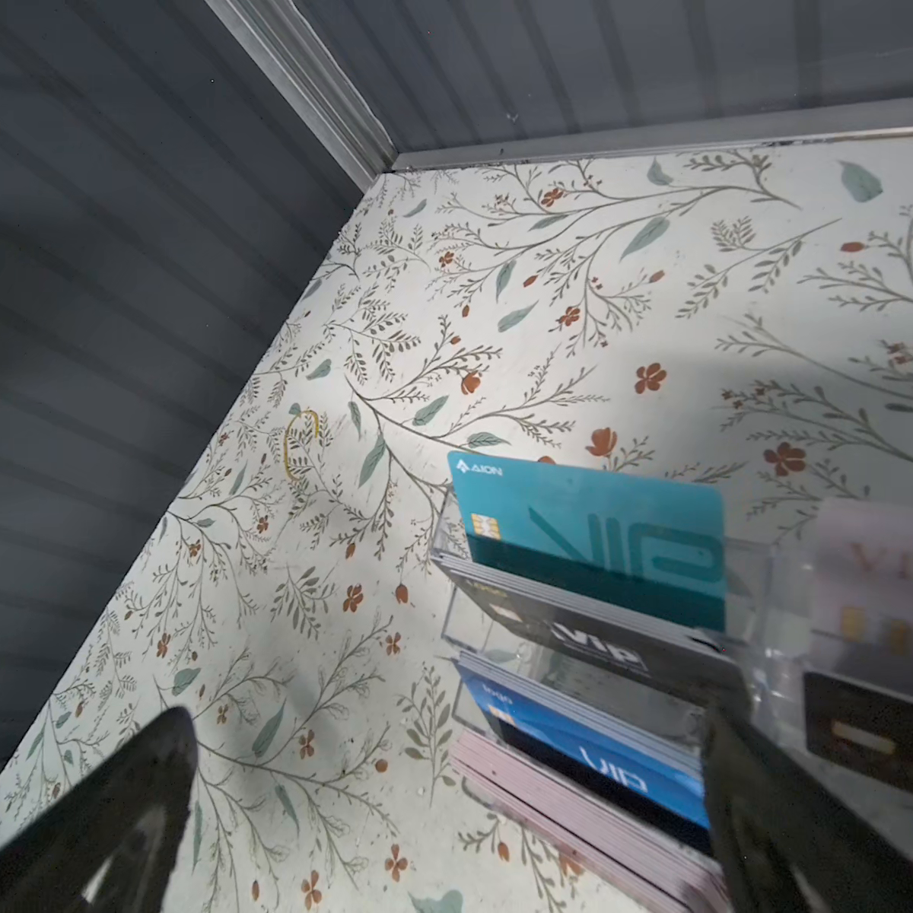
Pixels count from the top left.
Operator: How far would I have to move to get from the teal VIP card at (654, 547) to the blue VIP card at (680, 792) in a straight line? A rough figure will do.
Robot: about 67 millimetres
